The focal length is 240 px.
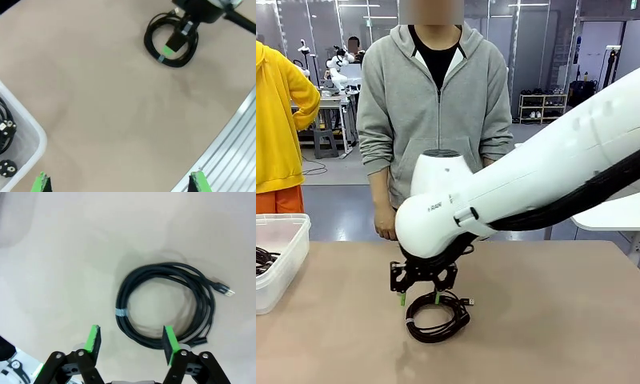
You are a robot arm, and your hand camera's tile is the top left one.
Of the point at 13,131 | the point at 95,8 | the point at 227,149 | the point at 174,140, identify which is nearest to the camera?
the point at 13,131

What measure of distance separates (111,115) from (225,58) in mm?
354

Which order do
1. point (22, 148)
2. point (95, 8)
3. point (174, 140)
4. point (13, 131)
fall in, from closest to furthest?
1. point (13, 131)
2. point (22, 148)
3. point (174, 140)
4. point (95, 8)

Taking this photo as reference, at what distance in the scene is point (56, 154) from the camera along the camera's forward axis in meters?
0.488

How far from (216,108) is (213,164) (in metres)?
0.216

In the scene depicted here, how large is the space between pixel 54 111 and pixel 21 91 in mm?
89

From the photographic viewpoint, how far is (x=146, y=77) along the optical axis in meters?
0.574

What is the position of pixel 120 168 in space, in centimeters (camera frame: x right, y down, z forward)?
(-1.5, 15.4, 50.4)

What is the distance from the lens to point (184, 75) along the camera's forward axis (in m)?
0.594

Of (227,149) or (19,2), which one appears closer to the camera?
(19,2)

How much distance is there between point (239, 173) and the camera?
0.709 metres

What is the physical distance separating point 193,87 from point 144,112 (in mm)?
145

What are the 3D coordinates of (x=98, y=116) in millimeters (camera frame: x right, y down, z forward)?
(-64, 45, 527)

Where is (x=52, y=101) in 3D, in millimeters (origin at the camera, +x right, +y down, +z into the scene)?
(-166, 10, 518)

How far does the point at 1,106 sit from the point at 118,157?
0.281 meters

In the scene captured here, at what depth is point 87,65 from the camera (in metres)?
0.556

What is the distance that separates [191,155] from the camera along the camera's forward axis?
0.540 meters

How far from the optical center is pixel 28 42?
1.793 feet

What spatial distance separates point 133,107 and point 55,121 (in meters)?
0.175

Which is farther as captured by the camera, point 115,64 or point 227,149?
point 227,149

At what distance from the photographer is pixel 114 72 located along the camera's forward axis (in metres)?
0.562

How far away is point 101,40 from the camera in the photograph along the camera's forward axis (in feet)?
1.904

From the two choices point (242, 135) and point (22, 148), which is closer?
point (22, 148)
